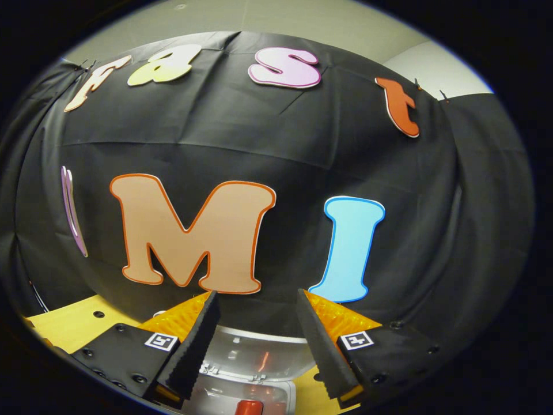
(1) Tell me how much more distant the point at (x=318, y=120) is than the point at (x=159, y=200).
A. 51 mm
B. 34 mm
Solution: A. 51 mm
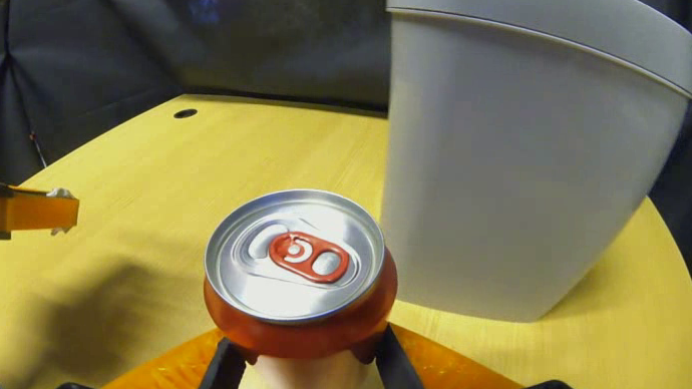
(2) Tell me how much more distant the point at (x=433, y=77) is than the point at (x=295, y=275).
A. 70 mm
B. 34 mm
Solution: A. 70 mm
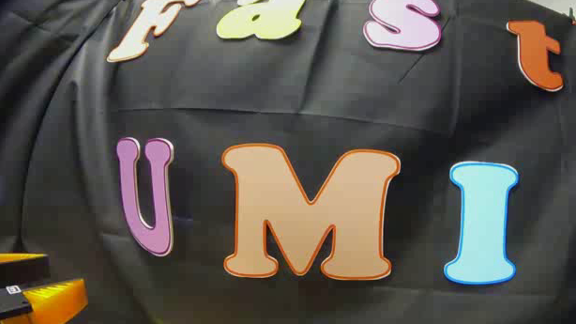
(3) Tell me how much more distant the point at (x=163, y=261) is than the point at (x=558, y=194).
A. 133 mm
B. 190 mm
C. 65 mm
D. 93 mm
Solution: B. 190 mm
